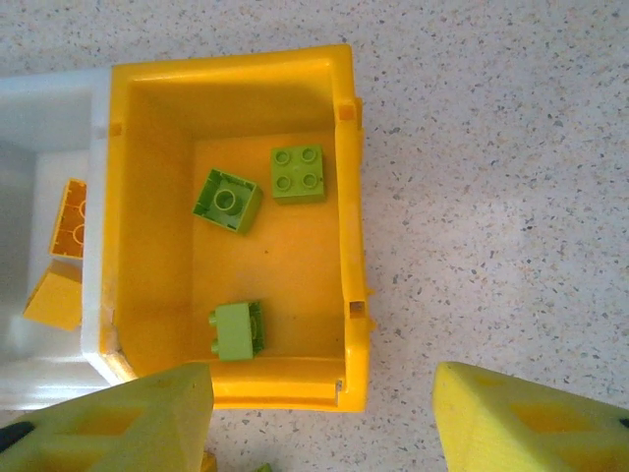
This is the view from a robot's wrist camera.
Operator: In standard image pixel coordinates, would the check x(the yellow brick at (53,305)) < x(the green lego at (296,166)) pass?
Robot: Yes
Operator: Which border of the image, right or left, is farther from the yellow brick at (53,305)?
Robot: Right
